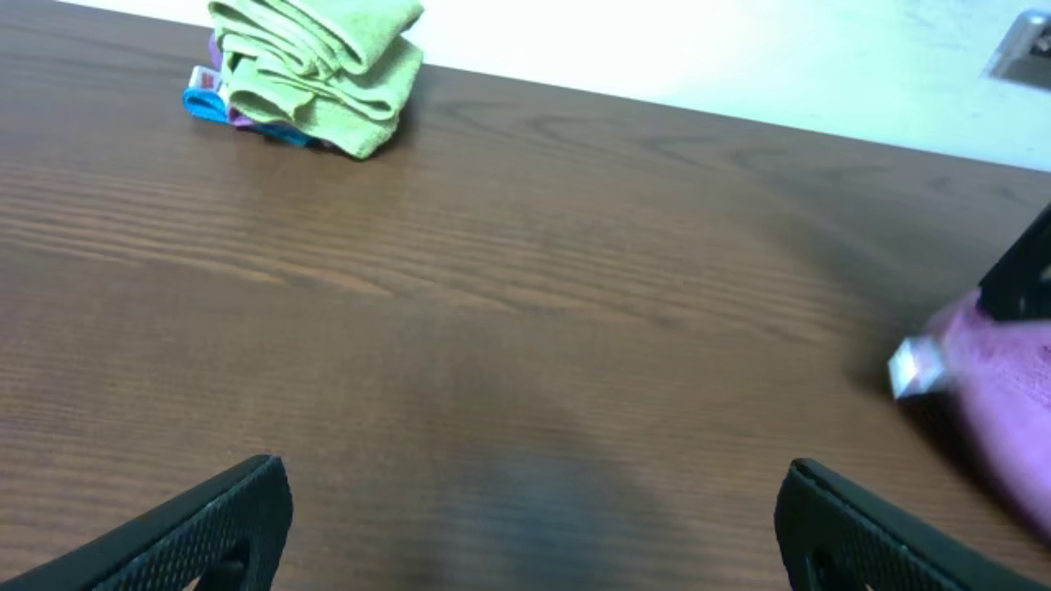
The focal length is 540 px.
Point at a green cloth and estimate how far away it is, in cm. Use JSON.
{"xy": [321, 74], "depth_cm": 36.6}
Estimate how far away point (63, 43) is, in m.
0.461
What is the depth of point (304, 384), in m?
0.263
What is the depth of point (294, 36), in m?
0.352
